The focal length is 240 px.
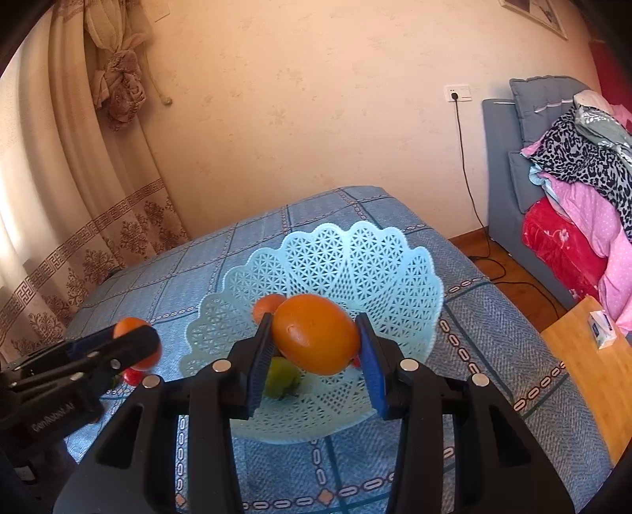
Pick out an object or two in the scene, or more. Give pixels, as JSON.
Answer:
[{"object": "wooden stand", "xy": [585, 364]}]

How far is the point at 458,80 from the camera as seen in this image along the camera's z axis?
2.724 ft

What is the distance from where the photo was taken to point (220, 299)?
24.1 cm

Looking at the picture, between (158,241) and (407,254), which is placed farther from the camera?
(158,241)

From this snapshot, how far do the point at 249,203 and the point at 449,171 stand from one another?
106.3 centimetres

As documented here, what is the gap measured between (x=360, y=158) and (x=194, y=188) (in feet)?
2.65

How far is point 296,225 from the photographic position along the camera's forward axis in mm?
421

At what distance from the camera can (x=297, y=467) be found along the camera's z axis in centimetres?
12.1

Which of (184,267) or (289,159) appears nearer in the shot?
(184,267)

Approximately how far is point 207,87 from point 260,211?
0.66 m

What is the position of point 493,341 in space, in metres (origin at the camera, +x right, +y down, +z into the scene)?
(0.145, 0.066, 0.148)

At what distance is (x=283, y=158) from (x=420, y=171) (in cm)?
68.3

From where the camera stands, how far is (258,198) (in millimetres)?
1114

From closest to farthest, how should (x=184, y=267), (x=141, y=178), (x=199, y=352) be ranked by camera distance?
(x=199, y=352), (x=184, y=267), (x=141, y=178)

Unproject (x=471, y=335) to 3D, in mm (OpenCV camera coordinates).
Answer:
(130, 63, 162)

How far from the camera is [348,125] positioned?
0.97 meters

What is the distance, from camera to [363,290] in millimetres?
230

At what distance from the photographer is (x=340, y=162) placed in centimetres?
105.6
